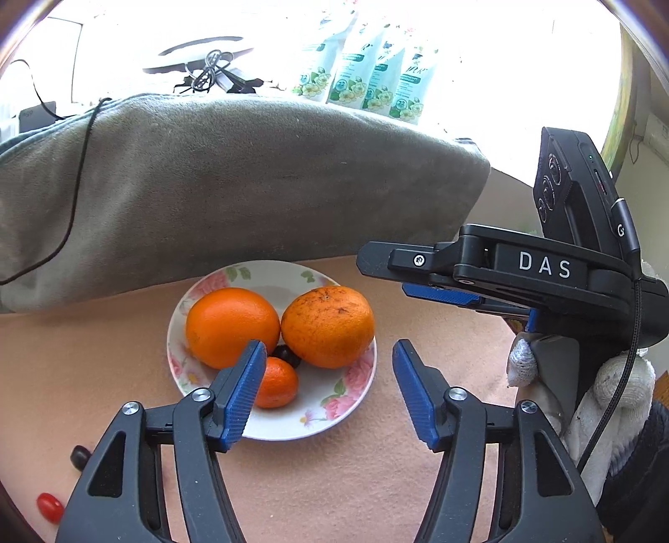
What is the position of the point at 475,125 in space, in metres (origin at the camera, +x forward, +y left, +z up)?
(1.209, -0.908, 0.946)

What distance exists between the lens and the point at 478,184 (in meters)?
0.33

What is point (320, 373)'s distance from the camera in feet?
0.68

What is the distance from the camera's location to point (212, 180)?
17.8 centimetres

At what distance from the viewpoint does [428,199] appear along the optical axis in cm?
31.6

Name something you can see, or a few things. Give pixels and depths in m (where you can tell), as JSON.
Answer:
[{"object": "flowered plate", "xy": [334, 422], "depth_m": 0.159}, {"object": "mandarin", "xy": [275, 381], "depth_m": 0.165}, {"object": "grape", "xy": [287, 353], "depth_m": 0.200}, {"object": "red tomato", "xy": [49, 506]}]

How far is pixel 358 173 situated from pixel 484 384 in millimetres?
270

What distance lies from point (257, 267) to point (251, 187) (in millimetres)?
87

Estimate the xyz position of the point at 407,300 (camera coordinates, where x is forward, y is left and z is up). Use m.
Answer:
(0.311, -0.097, -0.029)

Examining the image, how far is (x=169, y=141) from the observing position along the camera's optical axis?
5.54 inches

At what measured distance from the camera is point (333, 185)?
0.794 ft

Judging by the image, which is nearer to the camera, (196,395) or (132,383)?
(196,395)

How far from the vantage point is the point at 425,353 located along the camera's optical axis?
0.26 metres

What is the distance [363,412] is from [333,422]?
4.9 cm

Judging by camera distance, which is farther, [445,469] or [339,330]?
[339,330]

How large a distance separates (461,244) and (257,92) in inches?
8.91

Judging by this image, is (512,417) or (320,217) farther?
(320,217)

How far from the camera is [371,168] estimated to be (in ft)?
0.81
